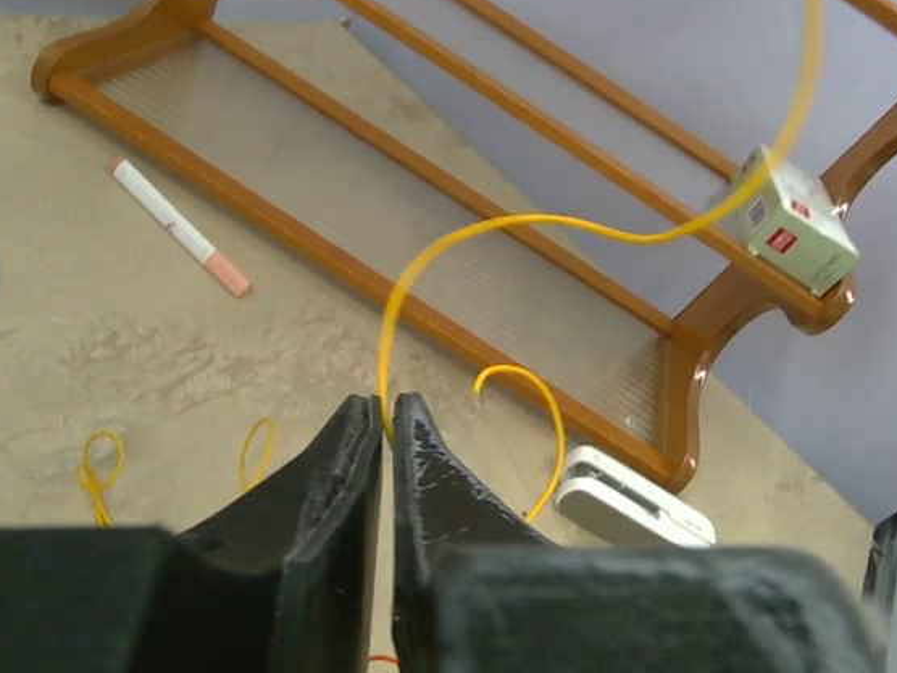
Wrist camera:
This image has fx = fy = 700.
<question>The small white box at 791,228 is on the left or the right of the end effector?</question>
<answer>That's right.</answer>
<question>How far does the arm still need to advance before the fingertips are even with the small white box at 791,228? Round it.</question>
<answer>About 8 in.</answer>
<question>you're the gripper. is the white stapler at 610,499 less than 20 in from your fingertips?</question>
<answer>Yes</answer>
<question>fingertips—the pen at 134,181 distance? Round it.</question>
<answer>It measures 13 in.</answer>
